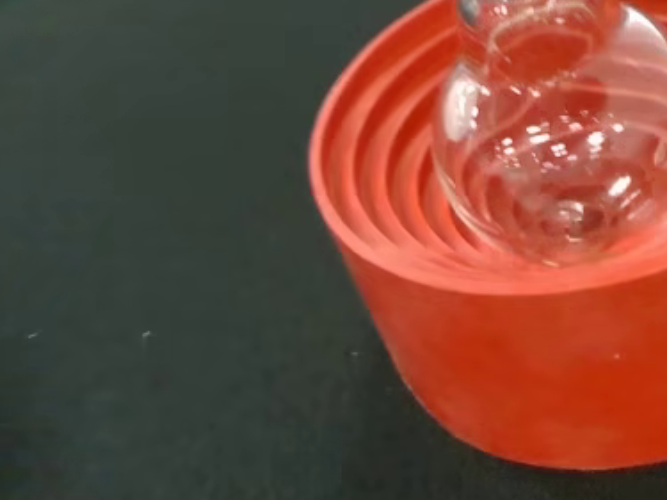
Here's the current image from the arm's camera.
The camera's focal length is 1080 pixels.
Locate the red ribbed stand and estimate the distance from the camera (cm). x=609, y=337, 16.9 cm
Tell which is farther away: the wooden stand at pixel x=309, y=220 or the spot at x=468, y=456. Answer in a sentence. I don't see any wooden stand in this image.
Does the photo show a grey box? no
